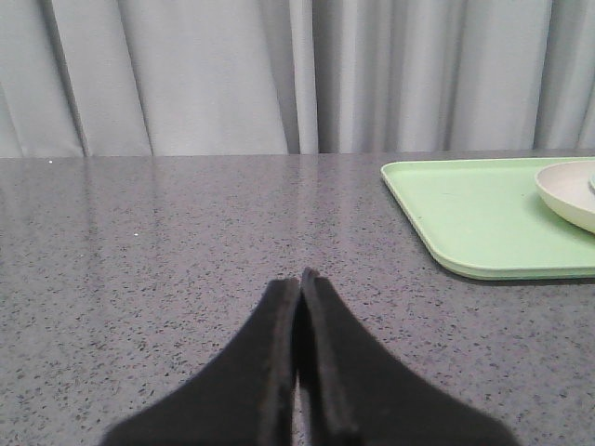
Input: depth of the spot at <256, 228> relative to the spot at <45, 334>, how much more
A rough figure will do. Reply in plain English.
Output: The difference in camera distance, the spot at <256, 228> minus the spot at <45, 334>, is 0.14 metres.
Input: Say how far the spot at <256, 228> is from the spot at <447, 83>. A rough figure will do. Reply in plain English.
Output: Measured in 3D, the distance from the spot at <256, 228> to the spot at <447, 83> is 0.39 metres.
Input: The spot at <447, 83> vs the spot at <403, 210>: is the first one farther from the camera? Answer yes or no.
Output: yes
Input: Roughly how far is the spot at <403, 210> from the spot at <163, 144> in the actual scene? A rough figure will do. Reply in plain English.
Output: The distance from the spot at <403, 210> to the spot at <163, 144> is 0.38 metres.
